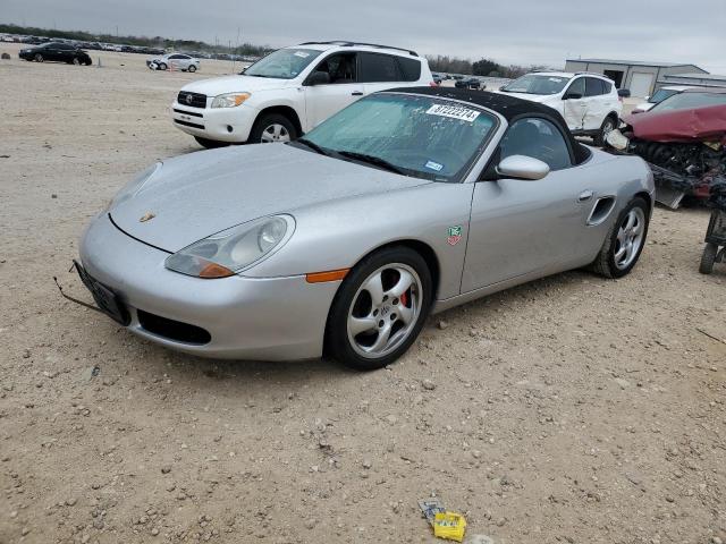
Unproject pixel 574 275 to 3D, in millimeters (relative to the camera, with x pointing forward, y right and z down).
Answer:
(4820, 1728, 32)

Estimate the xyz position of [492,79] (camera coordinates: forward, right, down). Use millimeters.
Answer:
(50219, 11052, -16361)

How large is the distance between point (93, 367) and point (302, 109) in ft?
20.1

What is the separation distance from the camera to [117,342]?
3.16 m

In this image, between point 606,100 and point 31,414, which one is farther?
point 606,100

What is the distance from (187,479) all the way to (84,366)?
102 cm

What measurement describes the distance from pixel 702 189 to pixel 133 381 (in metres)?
7.16

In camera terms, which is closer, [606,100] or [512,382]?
[512,382]

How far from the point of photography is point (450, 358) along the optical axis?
3.35 m

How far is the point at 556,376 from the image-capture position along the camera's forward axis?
3273mm

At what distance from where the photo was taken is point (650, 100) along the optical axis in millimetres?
17125

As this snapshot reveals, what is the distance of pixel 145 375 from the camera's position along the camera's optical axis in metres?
2.90

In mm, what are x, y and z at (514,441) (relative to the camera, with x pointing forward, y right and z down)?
(2701, 693, 776)

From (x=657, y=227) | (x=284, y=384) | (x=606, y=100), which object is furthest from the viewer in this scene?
(x=606, y=100)

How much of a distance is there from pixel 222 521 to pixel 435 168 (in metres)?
2.18

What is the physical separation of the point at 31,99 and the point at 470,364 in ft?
48.2

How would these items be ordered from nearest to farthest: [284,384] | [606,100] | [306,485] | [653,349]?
[306,485], [284,384], [653,349], [606,100]

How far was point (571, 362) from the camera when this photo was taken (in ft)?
11.3

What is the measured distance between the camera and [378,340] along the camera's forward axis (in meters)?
3.07

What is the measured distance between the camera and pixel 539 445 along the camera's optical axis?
269cm

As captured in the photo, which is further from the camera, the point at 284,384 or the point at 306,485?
the point at 284,384

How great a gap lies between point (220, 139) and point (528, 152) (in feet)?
17.1

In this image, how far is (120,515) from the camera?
2.11m
